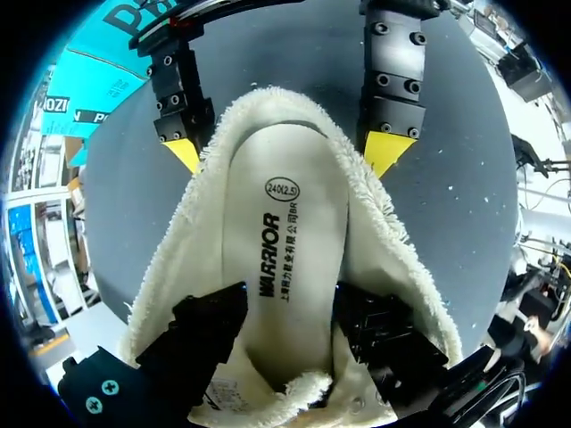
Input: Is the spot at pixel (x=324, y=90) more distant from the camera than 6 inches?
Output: no
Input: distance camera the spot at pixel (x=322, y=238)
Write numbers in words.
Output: three inches
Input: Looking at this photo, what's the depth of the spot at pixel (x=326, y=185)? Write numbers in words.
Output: three inches
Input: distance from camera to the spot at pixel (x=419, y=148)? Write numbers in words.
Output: four inches
